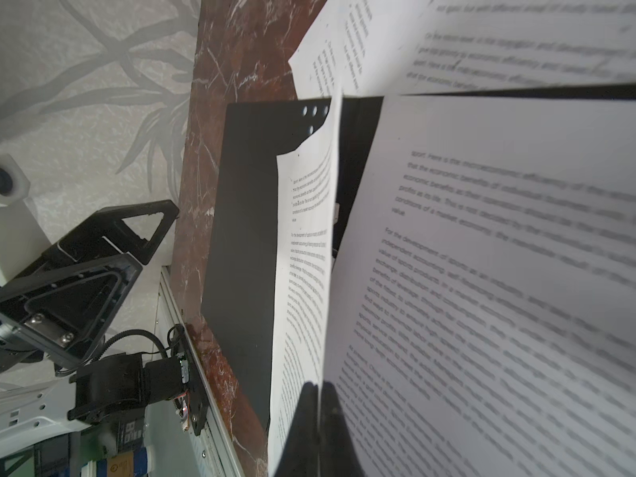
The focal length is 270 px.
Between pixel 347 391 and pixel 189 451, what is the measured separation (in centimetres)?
43.9

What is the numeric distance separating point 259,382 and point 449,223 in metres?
0.252

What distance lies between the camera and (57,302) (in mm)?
180

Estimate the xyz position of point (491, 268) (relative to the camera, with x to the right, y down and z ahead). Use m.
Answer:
(0.081, 0.013, 0.127)

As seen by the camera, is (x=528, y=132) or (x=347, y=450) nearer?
(x=347, y=450)

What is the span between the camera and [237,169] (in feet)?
1.143

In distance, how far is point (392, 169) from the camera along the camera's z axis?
169 mm

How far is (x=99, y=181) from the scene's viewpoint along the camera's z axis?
0.572 metres

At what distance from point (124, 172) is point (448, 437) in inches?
28.00

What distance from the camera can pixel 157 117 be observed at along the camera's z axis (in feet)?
1.942

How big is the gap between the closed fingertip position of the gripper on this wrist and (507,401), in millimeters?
93

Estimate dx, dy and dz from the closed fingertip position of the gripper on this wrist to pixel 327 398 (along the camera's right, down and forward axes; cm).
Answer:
(0.5, -0.6, -1.2)

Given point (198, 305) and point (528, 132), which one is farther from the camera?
point (198, 305)

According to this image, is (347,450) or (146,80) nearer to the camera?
(347,450)

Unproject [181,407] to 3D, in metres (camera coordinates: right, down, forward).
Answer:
(-0.257, 0.299, 0.501)

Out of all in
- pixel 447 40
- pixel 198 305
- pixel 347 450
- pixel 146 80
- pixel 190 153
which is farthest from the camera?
pixel 146 80

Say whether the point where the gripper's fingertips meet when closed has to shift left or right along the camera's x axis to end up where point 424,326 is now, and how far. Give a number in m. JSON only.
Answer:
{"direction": "right", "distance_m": 0.062}

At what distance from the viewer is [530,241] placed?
11.6 centimetres

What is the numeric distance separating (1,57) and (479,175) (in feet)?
2.372

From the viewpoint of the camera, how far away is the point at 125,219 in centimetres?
28.4

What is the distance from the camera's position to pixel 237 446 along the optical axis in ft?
1.083

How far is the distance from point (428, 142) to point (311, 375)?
0.147 m

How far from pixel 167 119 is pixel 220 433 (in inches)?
23.29

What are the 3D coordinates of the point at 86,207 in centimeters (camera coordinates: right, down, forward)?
(-50.0, -6.2, 57.5)

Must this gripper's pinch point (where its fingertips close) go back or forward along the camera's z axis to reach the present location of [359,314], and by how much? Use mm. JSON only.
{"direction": "forward", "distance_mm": 92}

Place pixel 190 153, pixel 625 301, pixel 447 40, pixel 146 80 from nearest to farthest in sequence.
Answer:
pixel 625 301 < pixel 447 40 < pixel 190 153 < pixel 146 80

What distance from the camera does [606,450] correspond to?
0.097m
